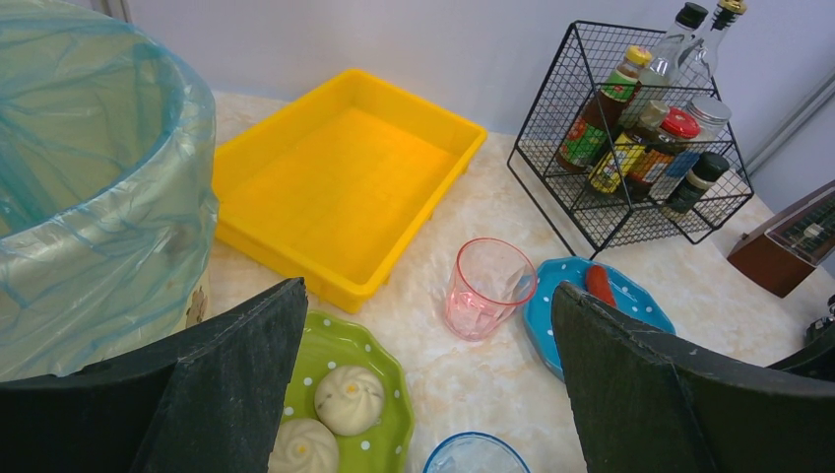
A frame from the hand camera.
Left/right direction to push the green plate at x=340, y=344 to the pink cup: right.
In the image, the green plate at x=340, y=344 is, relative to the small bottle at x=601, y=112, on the left.
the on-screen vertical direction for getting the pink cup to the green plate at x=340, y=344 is down
